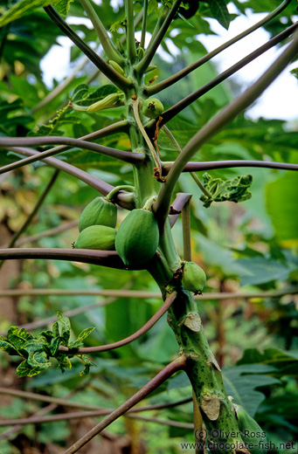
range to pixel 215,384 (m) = 1.2
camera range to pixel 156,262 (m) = 1.2
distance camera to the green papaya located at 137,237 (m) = 1.1
